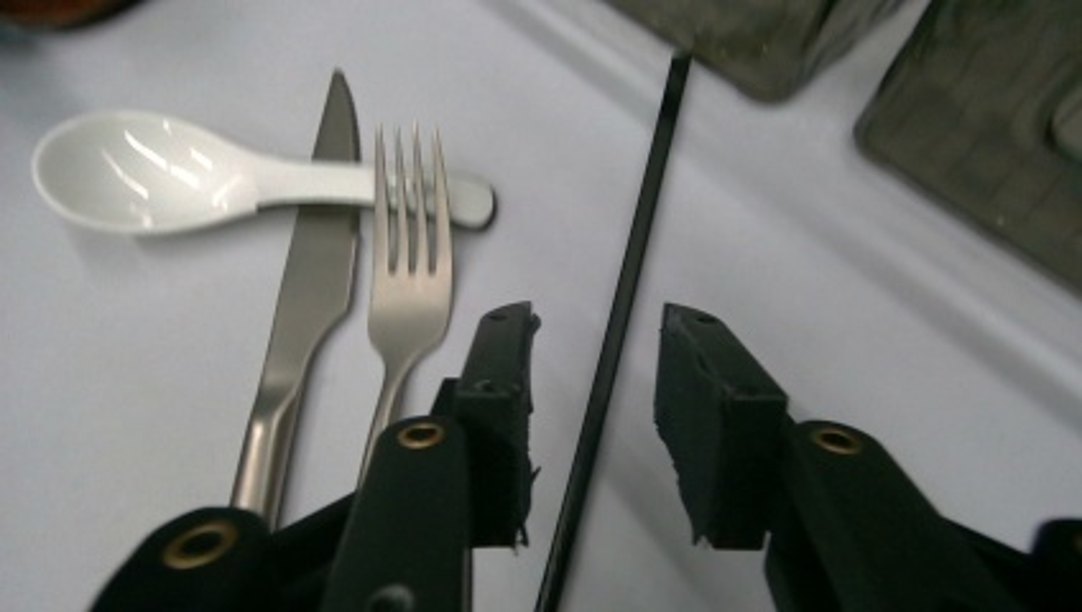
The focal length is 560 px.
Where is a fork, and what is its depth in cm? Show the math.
Pixel: (412, 279)
Edge pixels: (371, 302), (450, 306)
Apparent size = sqrt((450 - 371)^2 + (306 - 302)^2) = 79 px
True size: about 2.2 cm
Depth = focal length * true size / apparent size = 560 * 2.2 / 79 = 15.6 cm
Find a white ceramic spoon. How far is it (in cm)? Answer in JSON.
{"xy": [136, 172], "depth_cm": 16.9}
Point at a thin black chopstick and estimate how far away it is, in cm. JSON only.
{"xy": [555, 580], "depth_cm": 12.4}
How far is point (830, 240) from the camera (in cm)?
15.1
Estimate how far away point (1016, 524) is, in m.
0.119
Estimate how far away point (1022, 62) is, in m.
0.115
